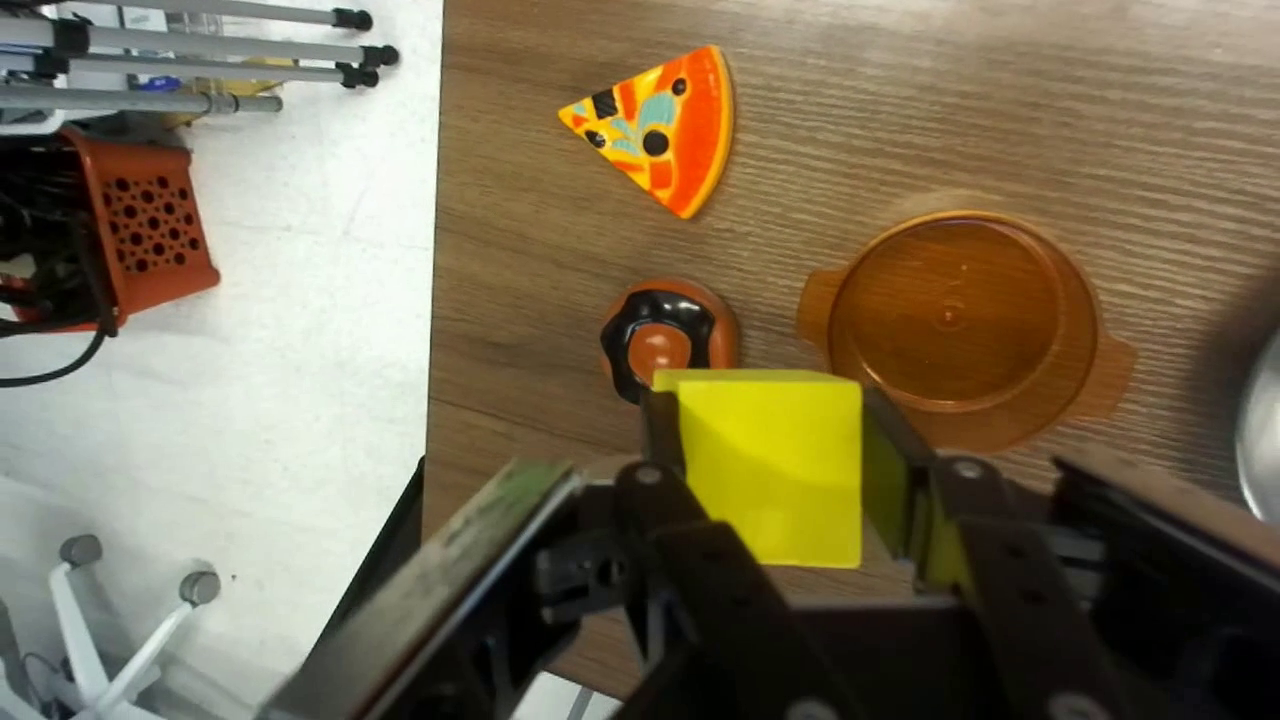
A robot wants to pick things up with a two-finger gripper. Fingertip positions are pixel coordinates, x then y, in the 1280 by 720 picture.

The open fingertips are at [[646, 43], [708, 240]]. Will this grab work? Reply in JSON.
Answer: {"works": true}

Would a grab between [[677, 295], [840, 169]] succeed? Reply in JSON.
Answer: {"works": false, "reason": "misses"}

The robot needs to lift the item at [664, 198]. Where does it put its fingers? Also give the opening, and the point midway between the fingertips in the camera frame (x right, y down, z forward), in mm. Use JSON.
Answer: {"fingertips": [[643, 40], [684, 246]], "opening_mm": 82, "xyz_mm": [11, -86, 296]}

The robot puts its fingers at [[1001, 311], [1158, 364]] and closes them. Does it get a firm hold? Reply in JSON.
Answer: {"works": true}

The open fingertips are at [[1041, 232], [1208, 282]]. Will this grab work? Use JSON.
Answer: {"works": false, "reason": "slips"}

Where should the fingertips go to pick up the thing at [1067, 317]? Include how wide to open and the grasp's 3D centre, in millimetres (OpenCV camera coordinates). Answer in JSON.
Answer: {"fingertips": [[979, 346], [1159, 384]], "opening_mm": 60, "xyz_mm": [154, 2, 262]}

